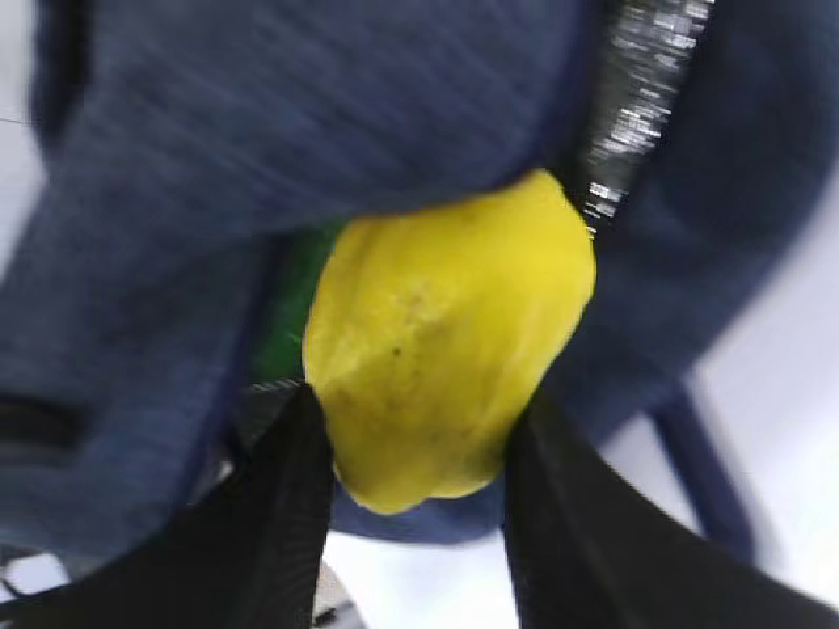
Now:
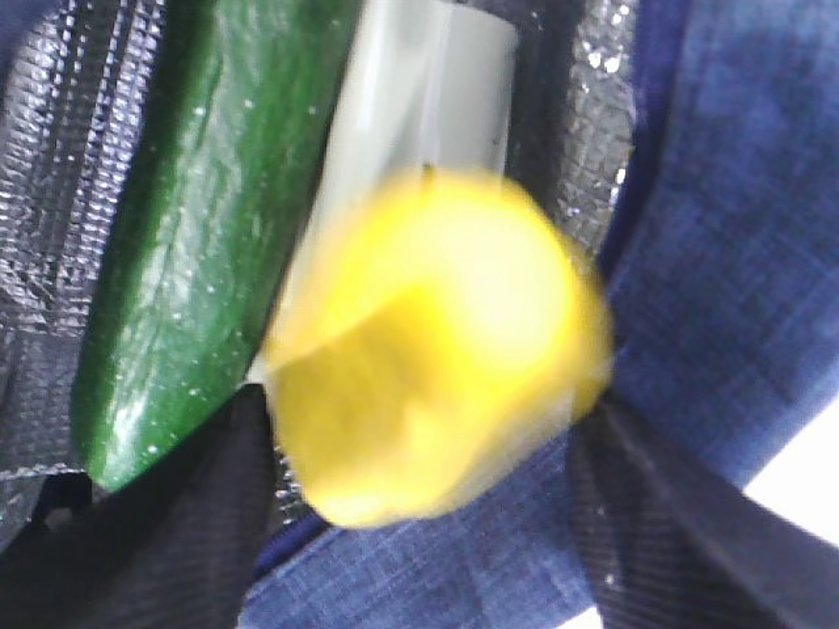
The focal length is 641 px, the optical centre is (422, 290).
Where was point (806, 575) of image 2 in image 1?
on the gripper
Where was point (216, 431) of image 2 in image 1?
on the gripper
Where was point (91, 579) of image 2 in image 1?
on the gripper
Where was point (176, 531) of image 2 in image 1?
on the gripper
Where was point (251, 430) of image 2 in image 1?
on the gripper
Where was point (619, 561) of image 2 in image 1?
on the gripper
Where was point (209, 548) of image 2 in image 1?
on the gripper
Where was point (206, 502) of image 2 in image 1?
on the gripper
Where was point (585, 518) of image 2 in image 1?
on the gripper
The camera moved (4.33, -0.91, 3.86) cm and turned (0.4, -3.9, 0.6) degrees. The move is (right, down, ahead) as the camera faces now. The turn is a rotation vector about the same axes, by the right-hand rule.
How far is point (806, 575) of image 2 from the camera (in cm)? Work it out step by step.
Match in image 1: it moves with the camera, so can't triangulate
Depth by eye ~ 6.3 cm
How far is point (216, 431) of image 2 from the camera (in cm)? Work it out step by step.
Match in image 1: it moves with the camera, so can't triangulate
Depth by eye ~ 9.6 cm
